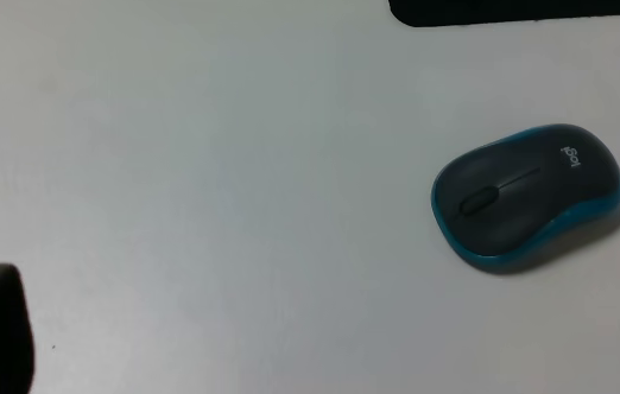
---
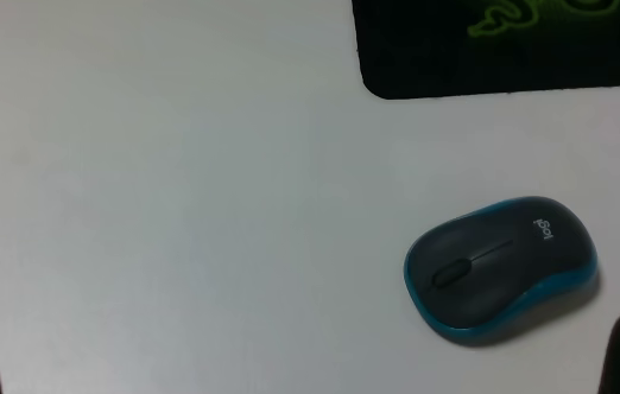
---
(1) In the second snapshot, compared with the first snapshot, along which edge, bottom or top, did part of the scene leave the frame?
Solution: bottom
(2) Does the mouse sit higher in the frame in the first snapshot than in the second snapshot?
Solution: yes
